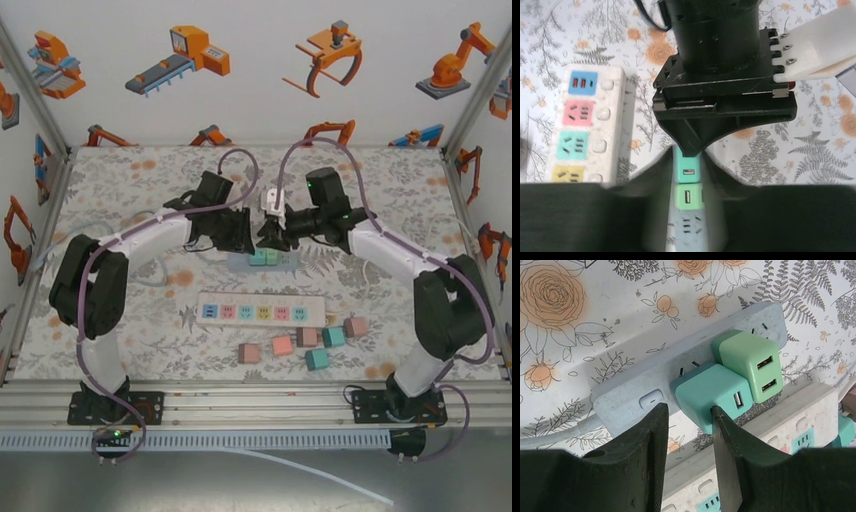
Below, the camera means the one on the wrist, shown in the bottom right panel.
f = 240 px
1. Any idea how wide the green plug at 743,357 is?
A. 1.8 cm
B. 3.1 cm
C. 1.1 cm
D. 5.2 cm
B
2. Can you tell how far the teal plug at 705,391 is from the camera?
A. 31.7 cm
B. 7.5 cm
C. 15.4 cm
C
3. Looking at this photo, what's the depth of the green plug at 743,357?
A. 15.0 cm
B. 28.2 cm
A
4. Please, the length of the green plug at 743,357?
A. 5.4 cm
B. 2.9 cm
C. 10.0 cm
A
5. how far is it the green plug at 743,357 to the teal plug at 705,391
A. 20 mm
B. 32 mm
B
